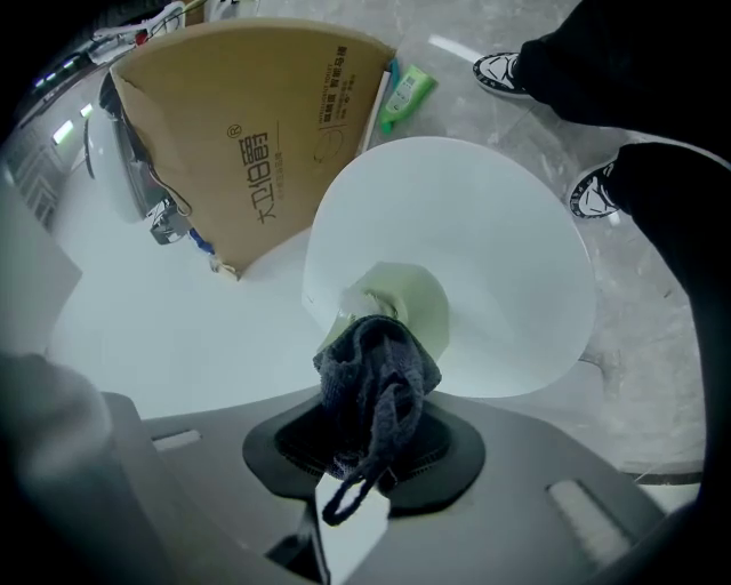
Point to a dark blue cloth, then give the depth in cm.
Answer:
[376,378], 8.2 cm

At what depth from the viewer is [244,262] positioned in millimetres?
671

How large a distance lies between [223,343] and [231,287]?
251mm

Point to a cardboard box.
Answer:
(257,127)

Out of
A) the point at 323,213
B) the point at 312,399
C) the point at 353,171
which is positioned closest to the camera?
the point at 312,399

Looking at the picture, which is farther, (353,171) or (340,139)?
(340,139)

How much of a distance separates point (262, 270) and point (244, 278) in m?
0.088

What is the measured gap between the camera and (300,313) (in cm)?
74.9

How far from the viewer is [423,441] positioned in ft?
0.214

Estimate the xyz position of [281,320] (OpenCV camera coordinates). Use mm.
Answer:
(-375, 97, 712)

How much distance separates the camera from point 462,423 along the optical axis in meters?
0.055

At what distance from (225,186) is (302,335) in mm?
615

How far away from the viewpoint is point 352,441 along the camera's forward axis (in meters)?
0.071

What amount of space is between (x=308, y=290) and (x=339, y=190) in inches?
14.32

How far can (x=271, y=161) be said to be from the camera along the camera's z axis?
37.9cm

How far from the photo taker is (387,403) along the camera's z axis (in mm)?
71

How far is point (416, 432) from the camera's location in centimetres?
6.8

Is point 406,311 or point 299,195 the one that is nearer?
point 406,311

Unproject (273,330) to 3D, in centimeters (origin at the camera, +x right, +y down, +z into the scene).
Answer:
(-40.4, 14.0, 68.9)
